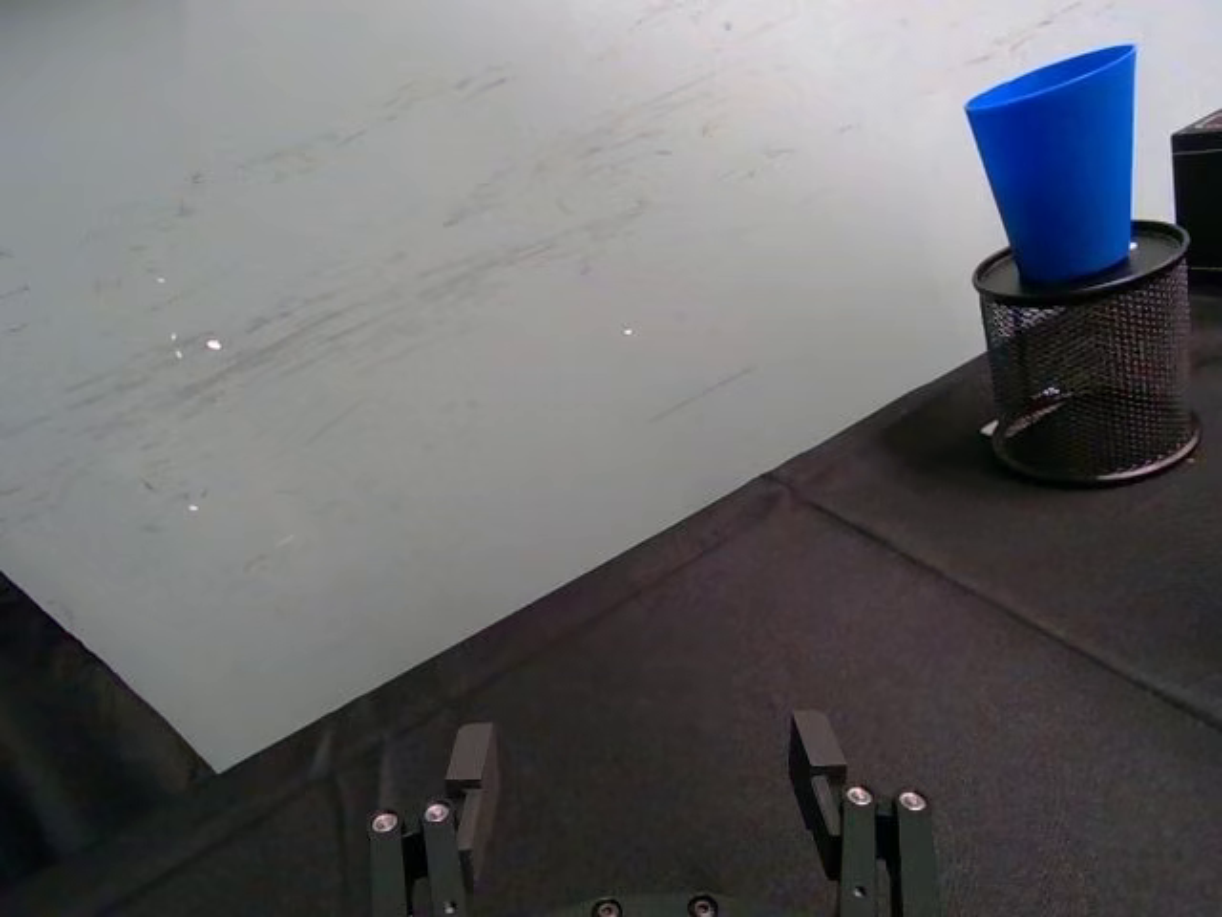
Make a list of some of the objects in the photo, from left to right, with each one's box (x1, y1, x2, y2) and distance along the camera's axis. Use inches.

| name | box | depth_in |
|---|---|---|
| blue plastic cup | [966, 46, 1136, 285] | 11.9 |
| black mesh pen holder | [974, 222, 1199, 485] | 13.0 |

